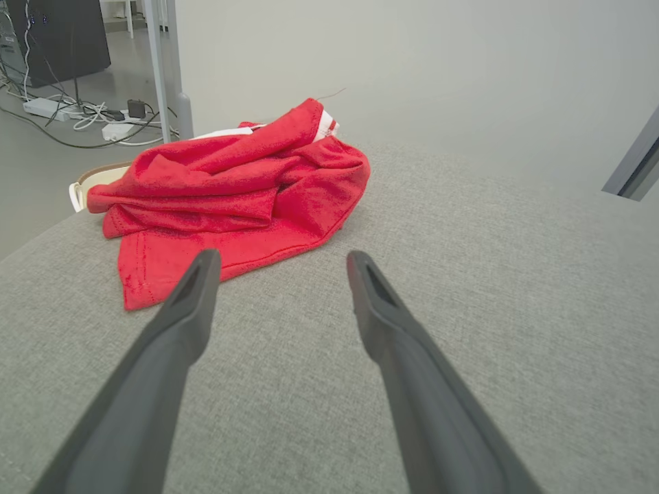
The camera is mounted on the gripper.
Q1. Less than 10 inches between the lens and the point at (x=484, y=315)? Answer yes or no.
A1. yes

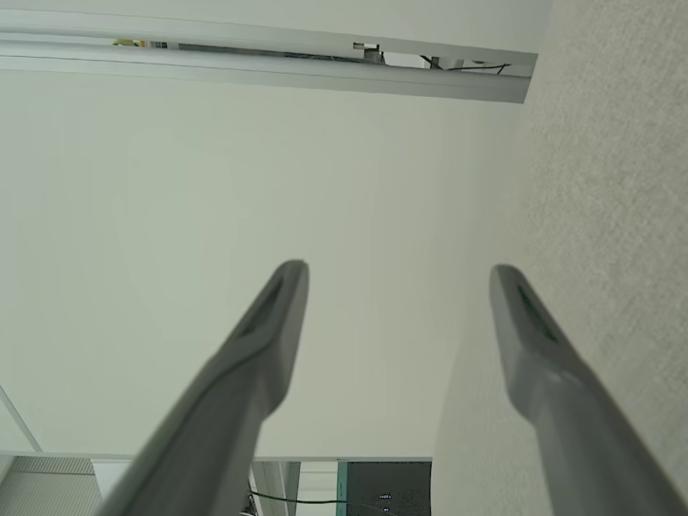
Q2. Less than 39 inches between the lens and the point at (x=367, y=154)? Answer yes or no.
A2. yes

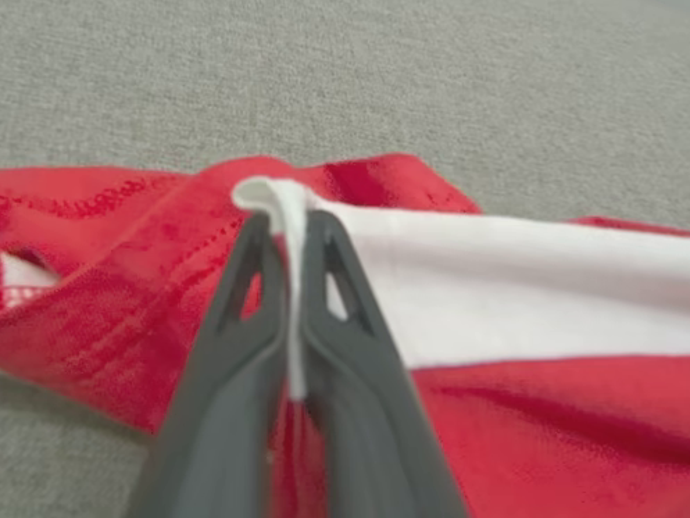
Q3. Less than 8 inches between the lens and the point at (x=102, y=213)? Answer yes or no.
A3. yes

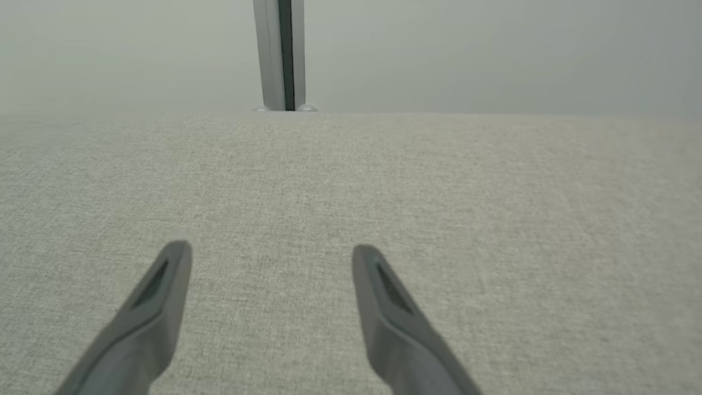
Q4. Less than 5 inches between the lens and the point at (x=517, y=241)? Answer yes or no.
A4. no

